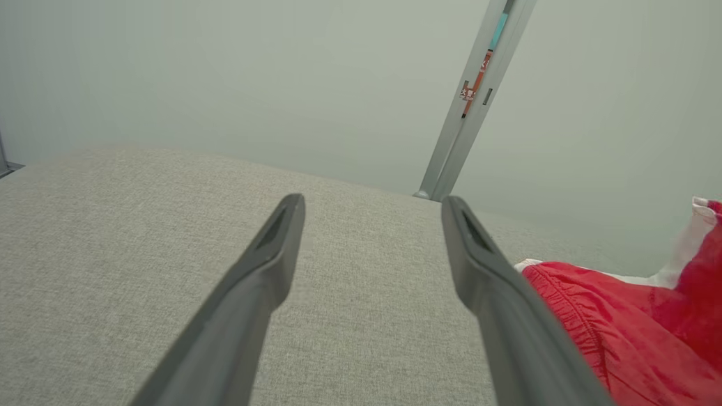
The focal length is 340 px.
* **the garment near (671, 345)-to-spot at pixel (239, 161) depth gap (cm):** 18.0
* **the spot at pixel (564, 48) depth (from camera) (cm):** 64.3
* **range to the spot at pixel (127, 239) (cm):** 27.2
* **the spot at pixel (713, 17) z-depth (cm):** 61.1
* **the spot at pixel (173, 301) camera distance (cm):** 23.4
